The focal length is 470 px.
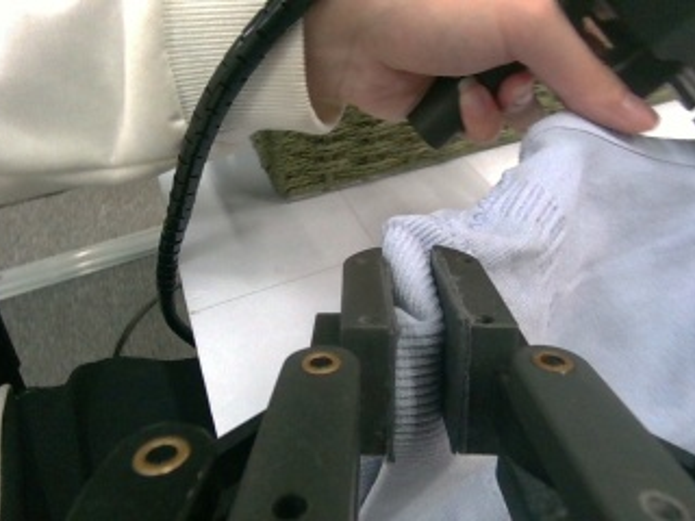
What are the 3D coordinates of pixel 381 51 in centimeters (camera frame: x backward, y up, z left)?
(-17.4, 7.8, -1.3)

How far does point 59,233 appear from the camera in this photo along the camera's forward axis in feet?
4.141

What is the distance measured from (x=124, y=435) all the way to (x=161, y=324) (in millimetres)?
820

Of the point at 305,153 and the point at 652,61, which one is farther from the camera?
the point at 305,153

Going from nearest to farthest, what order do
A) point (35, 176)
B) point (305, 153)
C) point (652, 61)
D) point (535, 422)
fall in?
point (535, 422) < point (652, 61) < point (35, 176) < point (305, 153)

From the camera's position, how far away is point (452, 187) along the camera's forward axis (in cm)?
30.8

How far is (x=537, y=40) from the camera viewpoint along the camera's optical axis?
156mm

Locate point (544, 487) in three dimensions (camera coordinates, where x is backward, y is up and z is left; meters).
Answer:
(-0.062, -0.030, -0.026)

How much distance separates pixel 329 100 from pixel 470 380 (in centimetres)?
15.5

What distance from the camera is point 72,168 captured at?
216mm

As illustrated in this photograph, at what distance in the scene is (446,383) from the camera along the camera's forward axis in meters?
0.087

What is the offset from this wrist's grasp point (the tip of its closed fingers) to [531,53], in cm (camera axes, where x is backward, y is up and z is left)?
(-4.8, 7.8, -5.1)

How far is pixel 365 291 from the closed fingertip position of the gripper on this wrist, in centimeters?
2.5

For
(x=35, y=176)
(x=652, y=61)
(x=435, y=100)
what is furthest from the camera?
(x=35, y=176)

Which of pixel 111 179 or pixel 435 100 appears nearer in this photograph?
pixel 435 100

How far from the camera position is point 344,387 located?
0.210ft

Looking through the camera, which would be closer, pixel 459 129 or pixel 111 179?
pixel 459 129

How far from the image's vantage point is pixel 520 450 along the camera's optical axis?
6.9 cm

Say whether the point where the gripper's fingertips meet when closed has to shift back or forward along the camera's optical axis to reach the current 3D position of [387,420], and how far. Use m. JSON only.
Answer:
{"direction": "back", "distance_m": 0.036}

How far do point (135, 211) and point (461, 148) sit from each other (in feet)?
3.891

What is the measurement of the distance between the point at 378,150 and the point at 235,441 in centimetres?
25.7

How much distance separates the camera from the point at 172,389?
31.0 centimetres

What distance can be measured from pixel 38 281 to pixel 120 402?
1033 mm

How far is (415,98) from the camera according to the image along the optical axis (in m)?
0.198

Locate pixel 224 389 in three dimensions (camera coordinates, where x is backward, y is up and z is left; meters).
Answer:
(-0.215, -0.058, 0.055)

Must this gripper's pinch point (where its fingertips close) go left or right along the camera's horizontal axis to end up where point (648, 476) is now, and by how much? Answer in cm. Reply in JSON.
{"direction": "right", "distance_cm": 1.8}

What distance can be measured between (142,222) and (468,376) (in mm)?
1334
